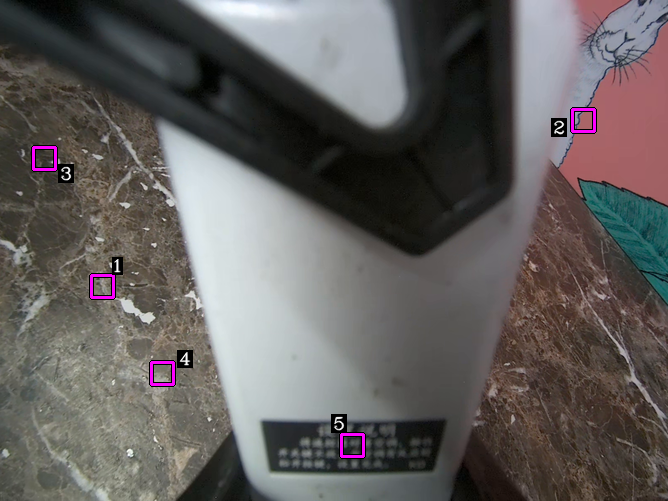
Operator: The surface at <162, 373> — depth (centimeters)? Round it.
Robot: Roughly 23 centimeters
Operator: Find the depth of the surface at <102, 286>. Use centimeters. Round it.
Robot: Roughly 24 centimeters
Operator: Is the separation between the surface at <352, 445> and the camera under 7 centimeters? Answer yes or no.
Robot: Yes
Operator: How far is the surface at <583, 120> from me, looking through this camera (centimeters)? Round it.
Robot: Roughly 42 centimeters
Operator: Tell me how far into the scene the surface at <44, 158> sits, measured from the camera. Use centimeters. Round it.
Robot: Roughly 27 centimeters
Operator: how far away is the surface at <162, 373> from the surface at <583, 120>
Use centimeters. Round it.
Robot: Roughly 62 centimeters
